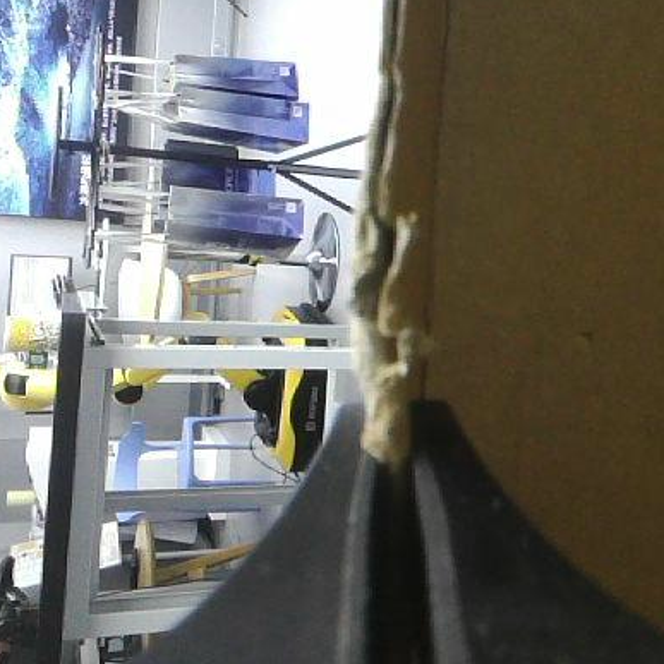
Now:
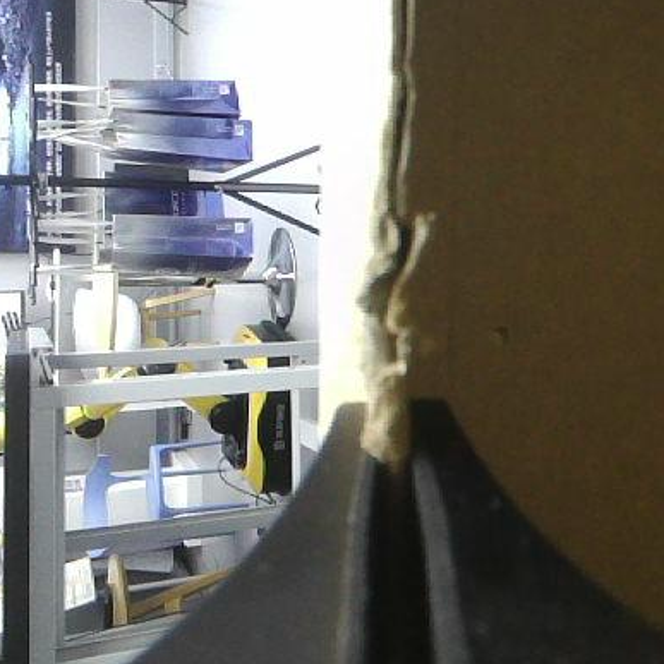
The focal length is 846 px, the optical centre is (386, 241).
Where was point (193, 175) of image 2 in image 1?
[245, 154]
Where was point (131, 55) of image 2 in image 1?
[190, 33]
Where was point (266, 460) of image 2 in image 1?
[297, 440]
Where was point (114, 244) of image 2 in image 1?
[169, 215]
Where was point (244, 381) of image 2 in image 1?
[282, 358]
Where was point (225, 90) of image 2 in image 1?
[285, 71]
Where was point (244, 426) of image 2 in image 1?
[278, 404]
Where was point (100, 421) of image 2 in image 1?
[139, 388]
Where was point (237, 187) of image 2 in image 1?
[290, 168]
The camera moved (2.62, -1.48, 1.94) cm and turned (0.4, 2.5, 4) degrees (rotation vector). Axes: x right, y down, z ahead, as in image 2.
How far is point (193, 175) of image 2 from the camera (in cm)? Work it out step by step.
In image 1: (245, 154)
Lens distortion: small
Corrected for the turn = (245, 154) rotated by (-0.4, -2.5, -4) degrees = (201, 171)
Parallax in x = 201 - 193 = 8 px, too small to triangulate
Depth: about 238.9 cm
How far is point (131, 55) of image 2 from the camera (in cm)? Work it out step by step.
In image 1: (190, 33)
Lens distortion: small
Corrected for the turn = (190, 33) rotated by (-0.4, -2.5, -4) degrees = (137, 52)
Parallax in x = 137 - 131 = 6 px, too small to triangulate
Depth: about 484.2 cm
